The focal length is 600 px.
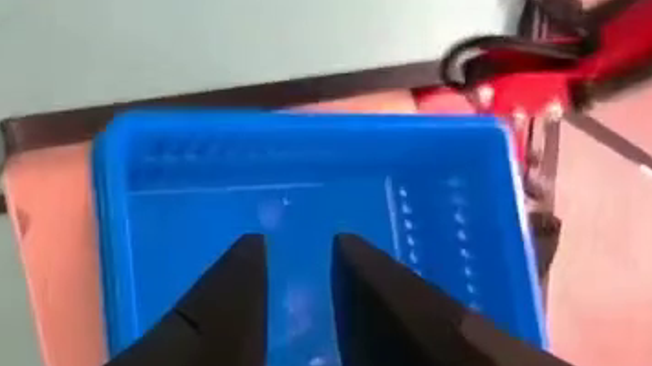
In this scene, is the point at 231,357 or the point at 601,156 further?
the point at 601,156

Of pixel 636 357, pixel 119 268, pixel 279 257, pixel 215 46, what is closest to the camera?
pixel 119 268

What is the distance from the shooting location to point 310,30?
468 mm

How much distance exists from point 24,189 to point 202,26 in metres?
0.246

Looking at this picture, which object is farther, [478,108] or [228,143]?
[478,108]

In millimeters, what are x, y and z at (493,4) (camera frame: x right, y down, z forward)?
(162, -175, 602)

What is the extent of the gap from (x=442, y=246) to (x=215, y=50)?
24.0cm

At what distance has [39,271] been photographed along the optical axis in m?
0.195

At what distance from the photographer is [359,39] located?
495 millimetres

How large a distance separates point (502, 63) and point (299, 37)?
263 mm

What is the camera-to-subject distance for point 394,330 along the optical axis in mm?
79

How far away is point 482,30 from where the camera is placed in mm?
586

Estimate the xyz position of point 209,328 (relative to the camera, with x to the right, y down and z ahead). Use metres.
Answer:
(-0.014, 0.017, 0.070)

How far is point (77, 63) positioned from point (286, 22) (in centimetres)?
16.5

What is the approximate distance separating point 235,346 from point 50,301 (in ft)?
0.511

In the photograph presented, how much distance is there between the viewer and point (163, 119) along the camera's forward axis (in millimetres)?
170

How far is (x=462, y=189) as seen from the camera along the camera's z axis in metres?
0.246

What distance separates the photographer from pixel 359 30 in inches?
19.55

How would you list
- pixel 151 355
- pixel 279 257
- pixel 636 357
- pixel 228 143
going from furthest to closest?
pixel 636 357
pixel 279 257
pixel 228 143
pixel 151 355

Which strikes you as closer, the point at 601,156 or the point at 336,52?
the point at 336,52

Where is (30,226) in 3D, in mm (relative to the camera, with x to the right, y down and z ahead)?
(-102, 15, 196)

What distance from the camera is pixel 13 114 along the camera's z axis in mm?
333

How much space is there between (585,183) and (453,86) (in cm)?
186.3
